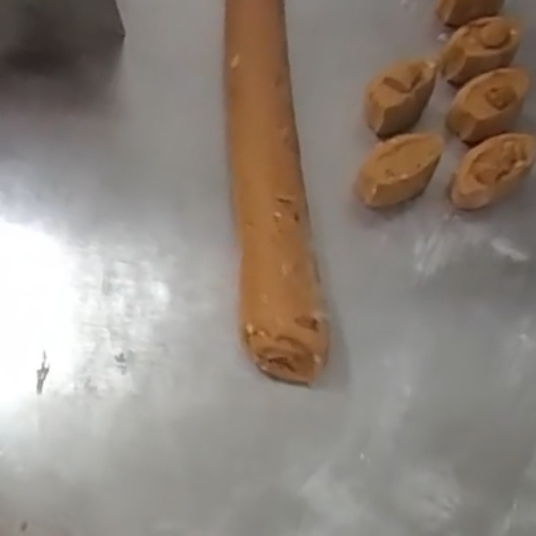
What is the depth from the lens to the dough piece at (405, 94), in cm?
59.8
